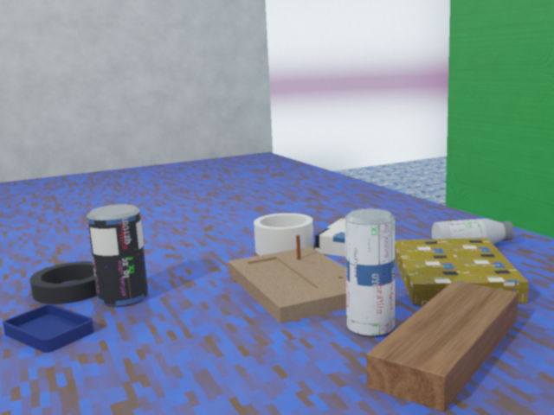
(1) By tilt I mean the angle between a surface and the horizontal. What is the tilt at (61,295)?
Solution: 90 degrees
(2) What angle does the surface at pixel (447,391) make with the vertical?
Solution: 0 degrees
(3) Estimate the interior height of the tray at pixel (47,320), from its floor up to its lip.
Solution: 1.2cm
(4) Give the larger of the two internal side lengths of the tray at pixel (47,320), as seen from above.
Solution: 8.7cm
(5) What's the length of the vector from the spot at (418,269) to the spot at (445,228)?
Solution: 16.5cm
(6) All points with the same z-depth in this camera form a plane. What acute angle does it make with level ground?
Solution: 76 degrees
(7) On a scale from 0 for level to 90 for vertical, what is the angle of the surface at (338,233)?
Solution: 1 degree
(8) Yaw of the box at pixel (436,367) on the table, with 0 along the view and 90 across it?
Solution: 37 degrees
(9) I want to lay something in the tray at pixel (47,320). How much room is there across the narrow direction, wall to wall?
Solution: 5.8cm
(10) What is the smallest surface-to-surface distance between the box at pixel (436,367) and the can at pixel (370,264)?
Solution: 3.0cm
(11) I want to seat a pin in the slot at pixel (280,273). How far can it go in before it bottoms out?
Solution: 0.4cm
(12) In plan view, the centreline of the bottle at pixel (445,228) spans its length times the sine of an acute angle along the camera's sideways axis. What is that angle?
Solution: 85 degrees
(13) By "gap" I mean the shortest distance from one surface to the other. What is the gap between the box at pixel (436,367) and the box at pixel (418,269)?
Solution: 0.7cm
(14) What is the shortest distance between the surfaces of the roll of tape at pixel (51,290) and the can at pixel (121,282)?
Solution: 0.8cm
